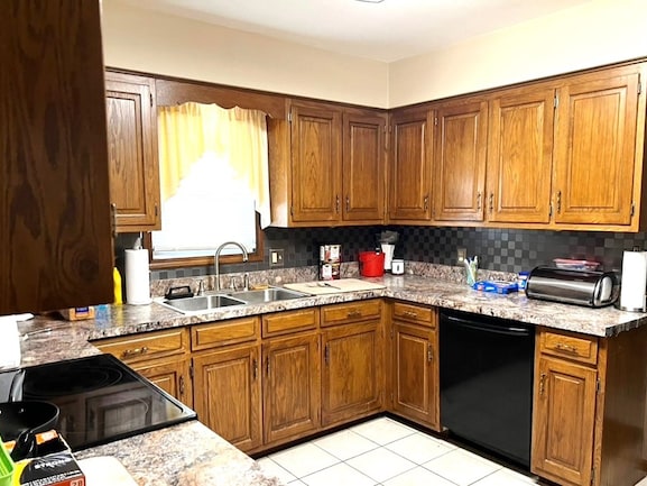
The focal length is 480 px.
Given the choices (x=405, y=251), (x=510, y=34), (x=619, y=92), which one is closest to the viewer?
(x=619, y=92)

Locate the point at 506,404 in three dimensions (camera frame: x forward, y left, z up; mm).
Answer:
(2722, -1039, -918)

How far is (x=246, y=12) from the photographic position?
2.75 meters

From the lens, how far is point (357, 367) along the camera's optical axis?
3311 millimetres

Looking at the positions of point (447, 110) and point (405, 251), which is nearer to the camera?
point (447, 110)

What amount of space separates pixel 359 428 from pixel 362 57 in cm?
268

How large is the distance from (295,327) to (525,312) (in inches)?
52.6

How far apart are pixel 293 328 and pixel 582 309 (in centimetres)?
165

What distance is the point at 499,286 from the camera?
316cm

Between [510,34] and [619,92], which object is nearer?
[619,92]

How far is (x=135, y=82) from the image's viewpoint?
106 inches

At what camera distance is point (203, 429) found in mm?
1325

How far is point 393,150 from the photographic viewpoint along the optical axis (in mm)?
3790

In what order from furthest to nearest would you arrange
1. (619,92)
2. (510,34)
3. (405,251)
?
(405,251) → (510,34) → (619,92)

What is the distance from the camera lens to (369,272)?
3912mm

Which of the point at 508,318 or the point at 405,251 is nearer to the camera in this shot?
the point at 508,318

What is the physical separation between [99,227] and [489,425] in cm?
272

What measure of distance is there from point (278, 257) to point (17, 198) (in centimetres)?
299

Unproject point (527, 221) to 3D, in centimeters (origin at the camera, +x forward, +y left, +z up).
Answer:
(292, -124, 13)

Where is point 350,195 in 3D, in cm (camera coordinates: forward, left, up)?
(362, -20, 35)

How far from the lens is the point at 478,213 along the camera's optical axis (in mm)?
3191

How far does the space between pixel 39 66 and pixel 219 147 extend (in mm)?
2683

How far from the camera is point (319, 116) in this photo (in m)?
3.42
